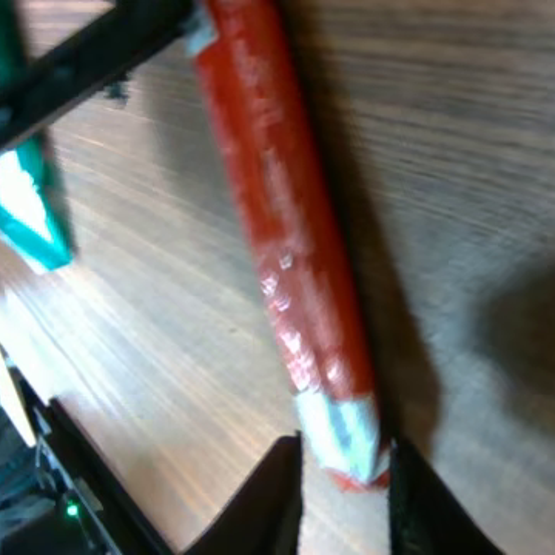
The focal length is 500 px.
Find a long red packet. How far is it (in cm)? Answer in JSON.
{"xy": [235, 40], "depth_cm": 9.6}
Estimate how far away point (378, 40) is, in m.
0.088
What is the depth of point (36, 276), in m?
0.356
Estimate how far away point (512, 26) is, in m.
0.072
